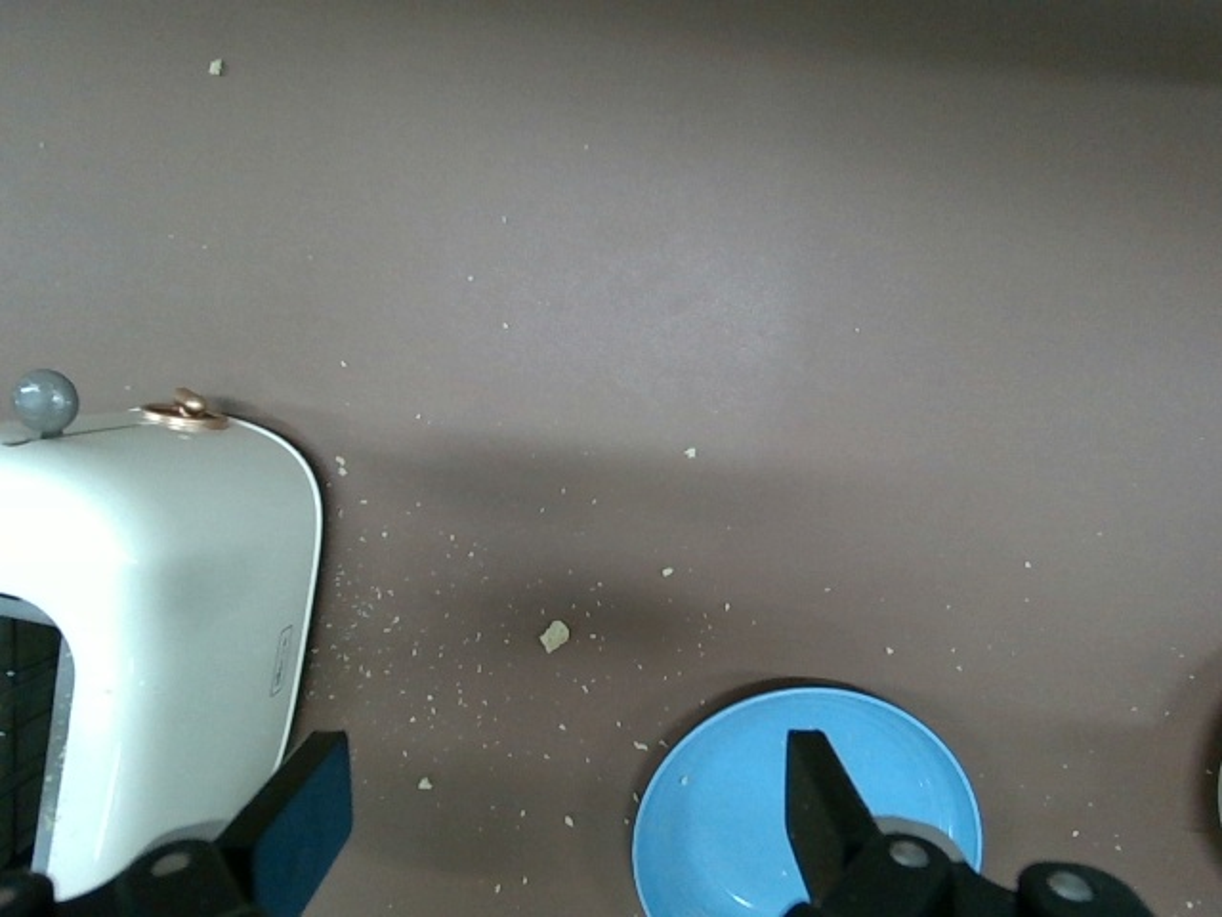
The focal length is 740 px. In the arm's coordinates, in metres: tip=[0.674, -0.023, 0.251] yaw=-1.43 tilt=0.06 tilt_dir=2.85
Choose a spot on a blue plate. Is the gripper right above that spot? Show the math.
Blue plate: at (711, 845)
Where the gripper would land: (611, 510)
Offset right in the image ≈ 0.056 m
Offset up in the image ≈ -0.201 m
Image right, in the arm's axes = (cos(yaw), sin(yaw)) = (cos(-1.43), sin(-1.43)) = (0.140, -0.990)
Image up, in the arm's axes = (-sin(yaw), cos(yaw)) = (0.990, 0.140)
Move = offset right · image right + offset up · image up = 0.056 · (0.140, -0.990) + (-0.201) · (0.990, 0.140) = (-0.191, -0.084) m
Goal = tip + move = (0.674, -0.023) + (-0.191, -0.084) = (0.483, -0.107) m
Distance to move = √((-0.191)² + (-0.084)²) = 0.209 m
Lined up (within 0.02 m)? 0.209 ≥ 0.02, so no
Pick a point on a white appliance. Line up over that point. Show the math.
White appliance: at (163, 524)
Where the gripper would land: (611, 510)
Offset right in the image ≈ -0.166 m
Offset up in the image ≈ 0.026 m
Image right, in the arm's axes = (cos(yaw), sin(yaw)) = (cos(-1.43), sin(-1.43)) = (0.140, -0.990)
Image up, in the arm's axes = (-sin(yaw), cos(yaw)) = (0.990, 0.140)
Move = offset right · image right + offset up · image up = -0.166 · (0.140, -0.990) + 0.026 · (0.990, 0.140) = (0.002, 0.168) m
Goal = tip + move = (0.674, -0.023) + (0.002, 0.168) = (0.676, 0.145) m
Distance to move = √(0.002² + 0.168²) = 0.168 m
Already lined up (within 0.02 m)? 0.168 ≥ 0.02, so no
